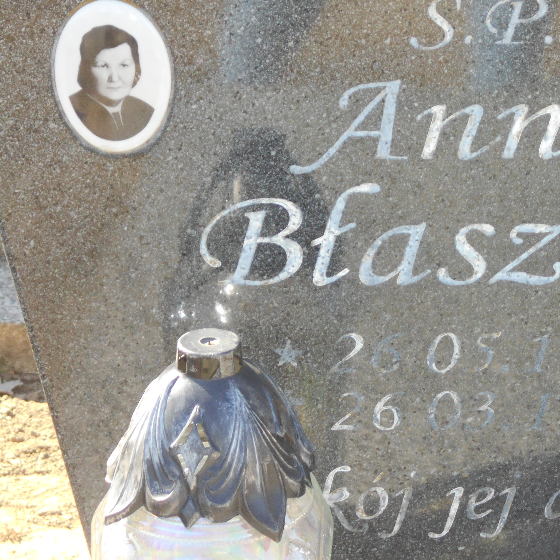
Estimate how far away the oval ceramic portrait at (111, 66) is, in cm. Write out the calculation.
Opposite edges: (111, 0), (111, 154)
Actual size ≈ 11.8 cm
Size in the image = 154 − 0 = 154 px
Focal length ≈ 2800 px
Depth = focal length × actual size ÷ size in the image = 2800 × 11.8 ÷ 154 = 214.5 cm
